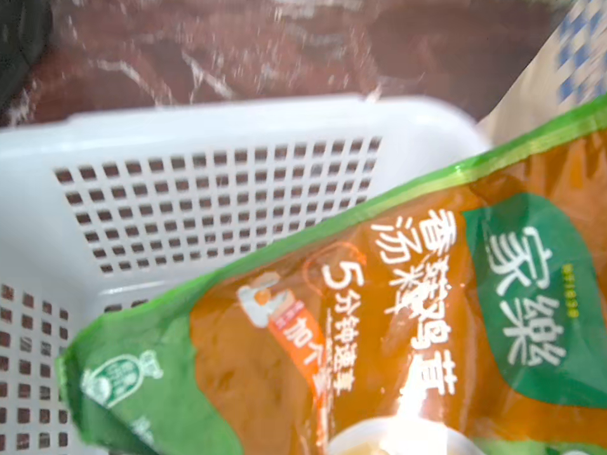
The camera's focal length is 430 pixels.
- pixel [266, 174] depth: 0.234m
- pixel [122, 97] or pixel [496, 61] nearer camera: pixel [122, 97]
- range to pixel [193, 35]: 0.370m
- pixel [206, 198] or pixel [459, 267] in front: pixel [459, 267]
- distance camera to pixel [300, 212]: 0.258m
